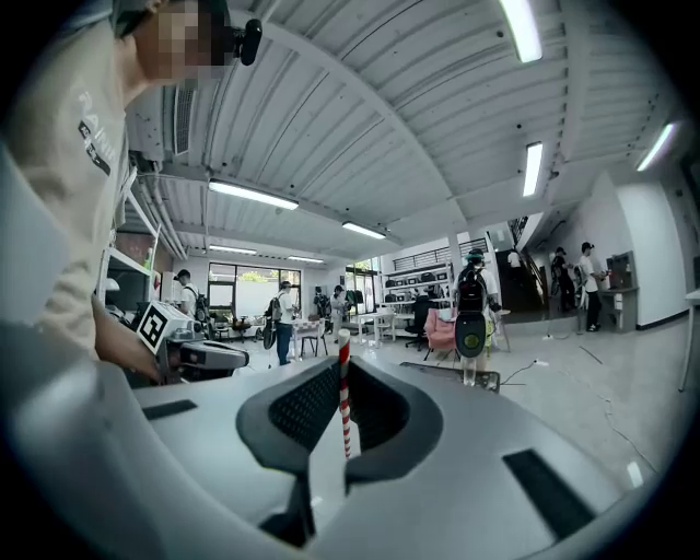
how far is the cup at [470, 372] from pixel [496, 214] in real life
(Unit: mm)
4250 mm.
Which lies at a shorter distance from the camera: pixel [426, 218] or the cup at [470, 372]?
The cup at [470, 372].
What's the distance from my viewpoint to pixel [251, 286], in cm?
523.7 cm.
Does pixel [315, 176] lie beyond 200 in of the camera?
Nope.
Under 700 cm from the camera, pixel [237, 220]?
Yep.
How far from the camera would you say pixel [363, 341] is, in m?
4.321 m.
